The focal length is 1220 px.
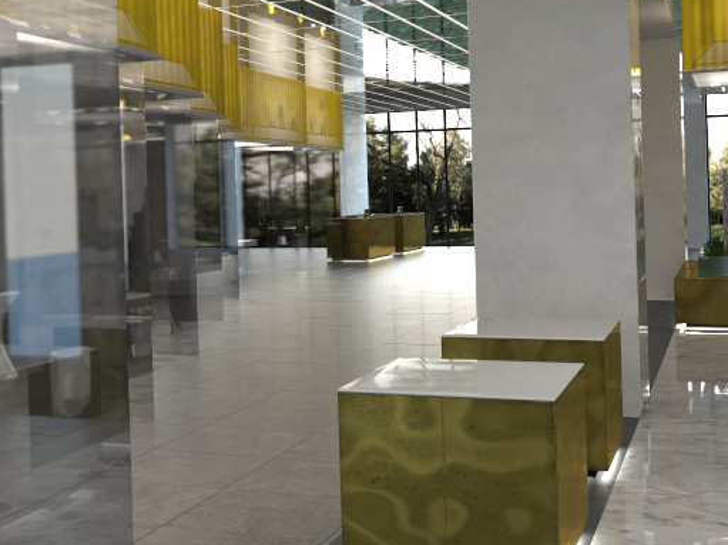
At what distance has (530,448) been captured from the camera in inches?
291

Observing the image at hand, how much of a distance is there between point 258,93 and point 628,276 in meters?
21.9

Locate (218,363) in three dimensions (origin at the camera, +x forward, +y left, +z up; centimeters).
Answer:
(1727, 208, -129)

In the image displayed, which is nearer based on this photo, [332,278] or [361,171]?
[332,278]

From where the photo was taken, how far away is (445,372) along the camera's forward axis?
27.5 feet

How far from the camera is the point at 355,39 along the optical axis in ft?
91.8

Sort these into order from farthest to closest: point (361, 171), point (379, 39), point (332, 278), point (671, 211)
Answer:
1. point (361, 171)
2. point (332, 278)
3. point (379, 39)
4. point (671, 211)

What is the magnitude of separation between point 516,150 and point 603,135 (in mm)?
873

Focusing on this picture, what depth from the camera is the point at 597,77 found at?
1308cm

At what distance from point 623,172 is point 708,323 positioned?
857cm

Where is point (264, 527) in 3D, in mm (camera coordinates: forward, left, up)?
(8785, 735, -1812)

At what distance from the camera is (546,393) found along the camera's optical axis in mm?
7511

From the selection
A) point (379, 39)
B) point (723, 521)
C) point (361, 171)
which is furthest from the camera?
point (361, 171)

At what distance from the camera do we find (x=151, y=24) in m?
12.6

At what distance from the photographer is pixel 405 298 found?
91.3 ft

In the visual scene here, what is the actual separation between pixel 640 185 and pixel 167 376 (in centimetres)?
637

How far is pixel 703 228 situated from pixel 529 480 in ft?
139

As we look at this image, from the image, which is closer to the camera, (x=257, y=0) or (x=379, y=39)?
(x=257, y=0)

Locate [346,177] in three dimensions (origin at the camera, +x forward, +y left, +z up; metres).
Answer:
(51.21, 0.79, 3.99)

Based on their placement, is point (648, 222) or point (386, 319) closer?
point (386, 319)

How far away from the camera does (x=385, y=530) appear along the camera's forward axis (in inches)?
301

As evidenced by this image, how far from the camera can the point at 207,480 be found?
10191 millimetres

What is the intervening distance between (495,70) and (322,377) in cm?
476
